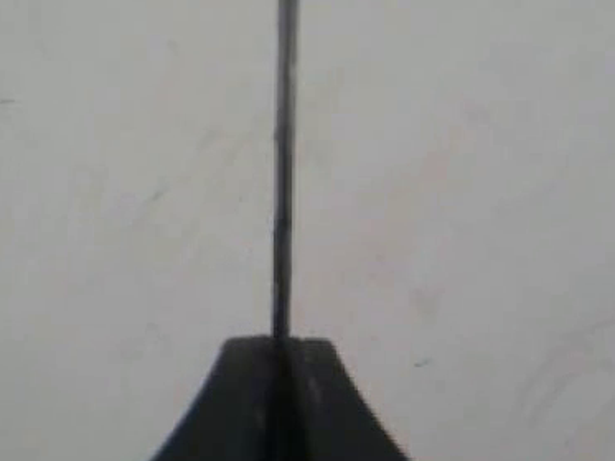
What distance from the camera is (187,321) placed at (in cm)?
21.8

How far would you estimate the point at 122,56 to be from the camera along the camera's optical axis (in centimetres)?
20.5

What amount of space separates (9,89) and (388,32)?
0.324 ft

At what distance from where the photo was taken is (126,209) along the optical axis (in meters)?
0.21

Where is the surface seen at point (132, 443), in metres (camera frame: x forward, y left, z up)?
(0.223, 0.048, -0.058)

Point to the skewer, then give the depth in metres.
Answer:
(282, 71), 0.207 metres

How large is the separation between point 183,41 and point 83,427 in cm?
10.7

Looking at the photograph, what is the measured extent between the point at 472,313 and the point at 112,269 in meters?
0.10

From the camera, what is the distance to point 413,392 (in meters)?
0.22

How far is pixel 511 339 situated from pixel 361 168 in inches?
2.42

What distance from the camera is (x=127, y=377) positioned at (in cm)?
22.0

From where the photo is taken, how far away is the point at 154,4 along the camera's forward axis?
0.666ft

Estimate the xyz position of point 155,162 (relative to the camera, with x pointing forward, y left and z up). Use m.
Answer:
(0.210, 0.040, 0.018)

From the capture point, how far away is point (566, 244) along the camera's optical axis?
0.22m

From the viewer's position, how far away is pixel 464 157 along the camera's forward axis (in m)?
0.21
